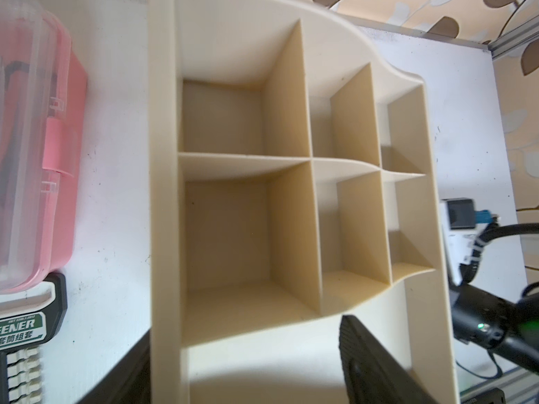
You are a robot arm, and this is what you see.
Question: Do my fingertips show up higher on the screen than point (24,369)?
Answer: Yes.

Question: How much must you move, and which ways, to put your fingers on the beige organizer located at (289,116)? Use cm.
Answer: About 1.6 centimeters right, 6.9 centimeters up and 6.2 centimeters forward.

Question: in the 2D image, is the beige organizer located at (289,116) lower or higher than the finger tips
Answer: The beige organizer located at (289,116) is higher in the 2D image.

